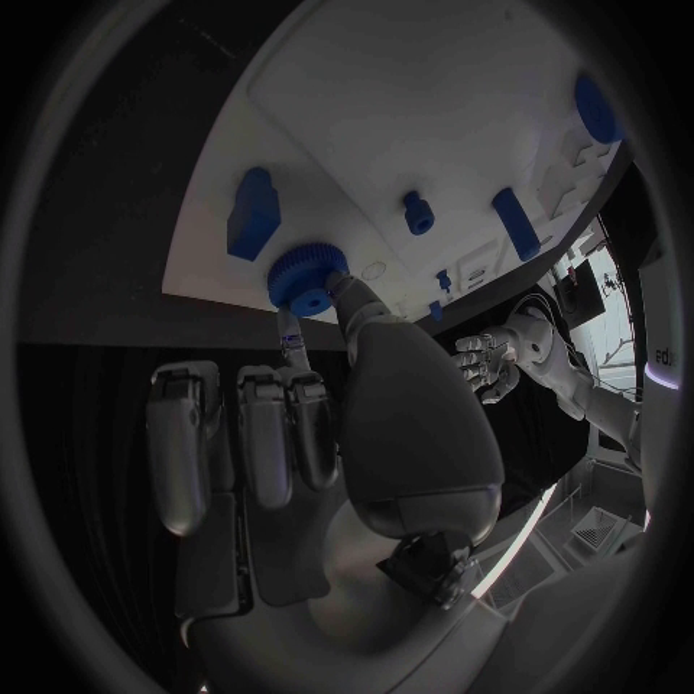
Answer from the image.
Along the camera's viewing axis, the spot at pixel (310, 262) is 4.3 inches out.
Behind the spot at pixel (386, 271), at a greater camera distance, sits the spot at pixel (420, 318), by 8.2 inches.
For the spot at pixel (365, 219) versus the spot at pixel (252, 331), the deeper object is the spot at pixel (252, 331).
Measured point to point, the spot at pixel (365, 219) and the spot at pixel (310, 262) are 1.5 inches apart.
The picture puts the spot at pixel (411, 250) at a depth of 4.9 inches.
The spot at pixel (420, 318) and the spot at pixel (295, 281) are 12.7 inches apart.
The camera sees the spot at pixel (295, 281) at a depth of 4.6 inches.
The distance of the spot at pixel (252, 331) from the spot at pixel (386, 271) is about 5.9 inches.
